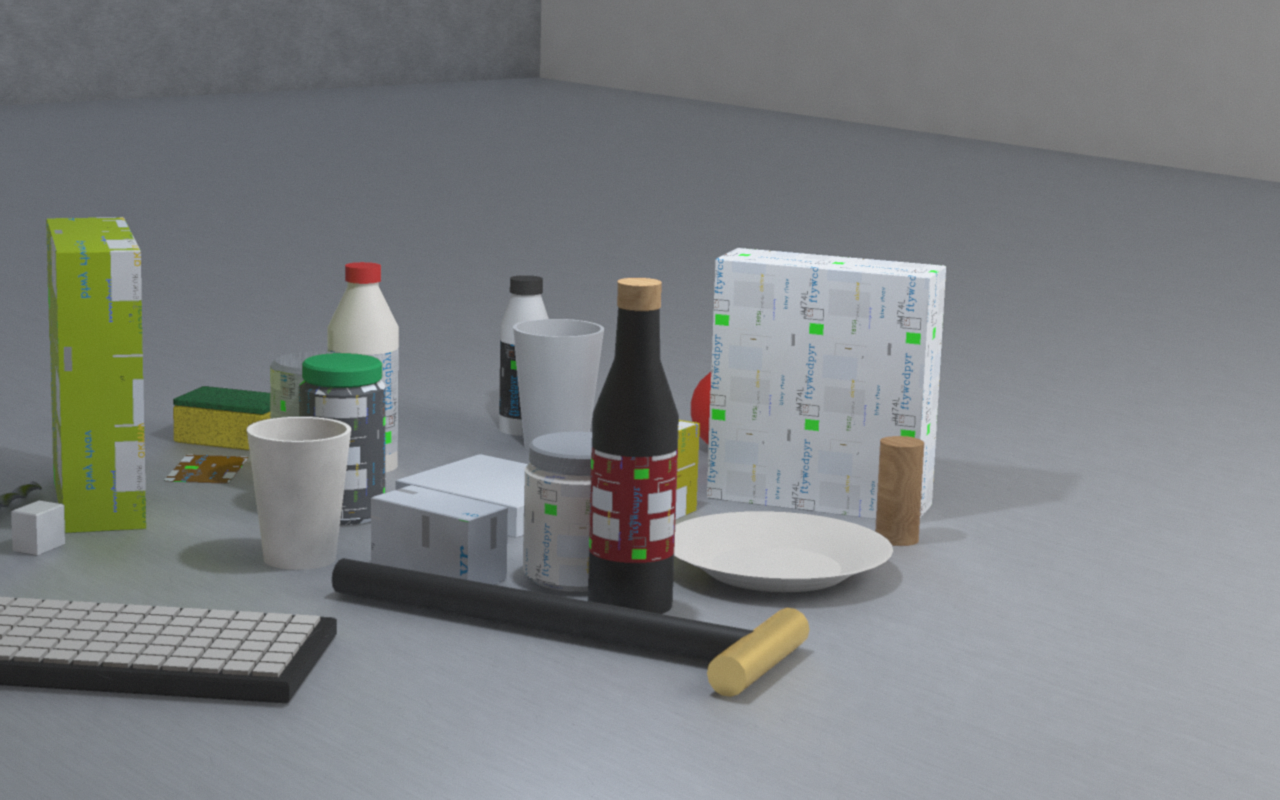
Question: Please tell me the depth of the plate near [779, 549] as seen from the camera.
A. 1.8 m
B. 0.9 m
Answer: A.

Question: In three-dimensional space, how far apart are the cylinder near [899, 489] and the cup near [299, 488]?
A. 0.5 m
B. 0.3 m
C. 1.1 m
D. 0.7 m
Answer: A.

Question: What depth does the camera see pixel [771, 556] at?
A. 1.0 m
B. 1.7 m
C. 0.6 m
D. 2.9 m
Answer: B.

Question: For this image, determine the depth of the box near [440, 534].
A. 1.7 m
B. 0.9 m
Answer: A.

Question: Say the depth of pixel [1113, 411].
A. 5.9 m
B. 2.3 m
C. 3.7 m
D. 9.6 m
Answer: B.

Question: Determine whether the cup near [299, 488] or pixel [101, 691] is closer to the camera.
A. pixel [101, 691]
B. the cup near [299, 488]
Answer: A.

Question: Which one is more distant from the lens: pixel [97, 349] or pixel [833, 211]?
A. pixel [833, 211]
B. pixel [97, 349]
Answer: A.

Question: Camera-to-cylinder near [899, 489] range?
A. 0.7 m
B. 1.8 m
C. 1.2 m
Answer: B.

